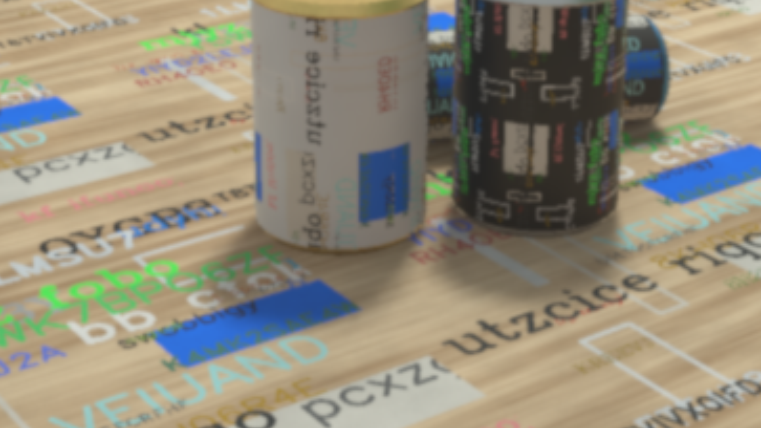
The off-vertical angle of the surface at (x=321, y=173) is 0 deg.
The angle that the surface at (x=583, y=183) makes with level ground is 90 deg.
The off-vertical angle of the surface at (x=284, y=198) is 0 deg.
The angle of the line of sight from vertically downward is 65 deg.
